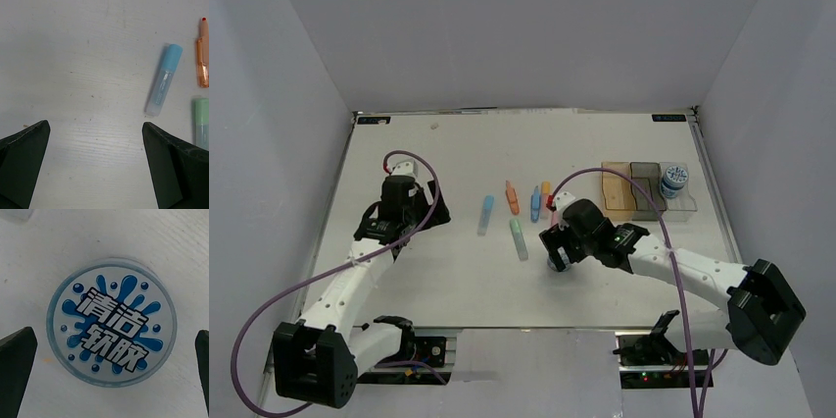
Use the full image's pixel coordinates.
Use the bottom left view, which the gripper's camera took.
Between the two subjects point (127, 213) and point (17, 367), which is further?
point (127, 213)

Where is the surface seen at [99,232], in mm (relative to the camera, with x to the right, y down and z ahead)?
(-3, -55, 206)

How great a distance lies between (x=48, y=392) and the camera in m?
0.24

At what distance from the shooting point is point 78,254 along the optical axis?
8.29 inches

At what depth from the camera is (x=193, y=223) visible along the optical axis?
19.8 cm

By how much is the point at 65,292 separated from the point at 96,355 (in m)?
0.04

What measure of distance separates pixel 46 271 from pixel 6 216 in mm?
46

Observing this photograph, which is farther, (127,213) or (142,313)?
(127,213)

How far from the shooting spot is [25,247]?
0.21 m

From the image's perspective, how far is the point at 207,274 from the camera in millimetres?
205

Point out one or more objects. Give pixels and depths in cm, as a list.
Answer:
- round tub (112, 321): 14.8 cm

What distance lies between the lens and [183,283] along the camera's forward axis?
20.8 centimetres

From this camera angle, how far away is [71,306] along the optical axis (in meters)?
0.15

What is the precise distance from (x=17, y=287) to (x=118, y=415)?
122mm

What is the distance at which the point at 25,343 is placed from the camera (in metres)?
0.14

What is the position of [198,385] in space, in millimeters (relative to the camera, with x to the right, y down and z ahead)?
(71, 54, 224)

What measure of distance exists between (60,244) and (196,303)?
104mm
